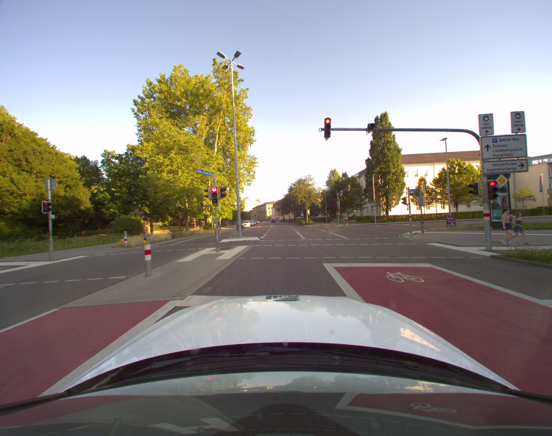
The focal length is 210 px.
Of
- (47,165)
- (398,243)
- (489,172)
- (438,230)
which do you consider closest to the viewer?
(489,172)

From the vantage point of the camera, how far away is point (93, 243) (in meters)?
19.3

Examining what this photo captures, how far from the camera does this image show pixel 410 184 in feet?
169

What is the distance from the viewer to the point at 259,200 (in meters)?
41.9

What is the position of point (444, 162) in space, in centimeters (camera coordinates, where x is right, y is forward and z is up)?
(4059, 5107, 1317)

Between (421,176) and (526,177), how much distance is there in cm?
3070

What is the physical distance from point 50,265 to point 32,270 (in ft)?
3.47

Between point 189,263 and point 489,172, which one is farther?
point 489,172

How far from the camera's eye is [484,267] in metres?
6.24

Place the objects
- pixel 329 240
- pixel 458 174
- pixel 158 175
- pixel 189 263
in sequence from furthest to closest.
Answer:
1. pixel 458 174
2. pixel 158 175
3. pixel 329 240
4. pixel 189 263

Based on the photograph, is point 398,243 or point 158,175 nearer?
point 398,243

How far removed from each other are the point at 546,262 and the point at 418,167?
54085 millimetres

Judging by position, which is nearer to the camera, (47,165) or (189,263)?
(189,263)

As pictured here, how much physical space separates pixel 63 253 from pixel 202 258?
12521 mm

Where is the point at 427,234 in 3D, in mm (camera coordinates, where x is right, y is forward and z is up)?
(11664, 16336, -1363)

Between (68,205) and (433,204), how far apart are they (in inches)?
2436

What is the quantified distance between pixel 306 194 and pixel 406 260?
37342 millimetres

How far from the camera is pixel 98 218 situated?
45.3 metres

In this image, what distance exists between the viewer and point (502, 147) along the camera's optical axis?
28.9 ft

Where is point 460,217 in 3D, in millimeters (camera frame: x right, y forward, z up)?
(31342, 35905, -116)

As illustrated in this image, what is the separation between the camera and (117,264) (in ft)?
28.6

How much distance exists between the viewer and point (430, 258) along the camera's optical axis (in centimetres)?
760

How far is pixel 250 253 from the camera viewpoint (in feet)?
30.8
